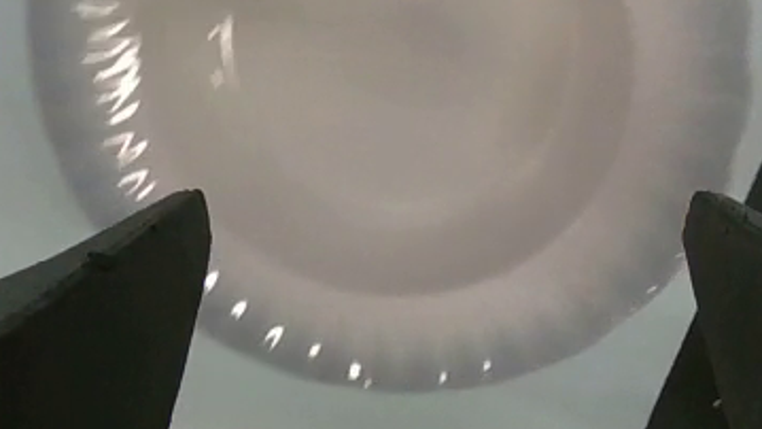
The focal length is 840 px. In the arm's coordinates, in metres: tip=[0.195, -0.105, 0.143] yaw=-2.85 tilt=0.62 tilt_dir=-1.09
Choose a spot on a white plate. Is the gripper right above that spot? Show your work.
White plate: pixel (393, 35)
Going straight down, the gripper lands at: (492, 48)
Offset right in the picture ≈ -0.031 m
Offset up in the picture ≈ 0.003 m
Picture right, in the arm's axes = (cos(yaw), sin(yaw)) = (cos(-2.85), sin(-2.85)) = (-0.958, -0.287)
Picture up, in the arm's axes = (-sin(yaw), cos(yaw)) = (0.287, -0.958)
Move = offset right × picture right + offset up × picture up = -0.031 × (-0.958, -0.287) + 0.003 × (0.287, -0.958) = (0.031, 0.006) m
Goal = tip + move = (0.195, -0.105) + (0.031, 0.006) = (0.226, -0.099) m
Distance to move = √(0.031² + 0.006²) = 0.032 m
Lined up (within 0.02 m)? 0.032 ≥ 0.02, so no
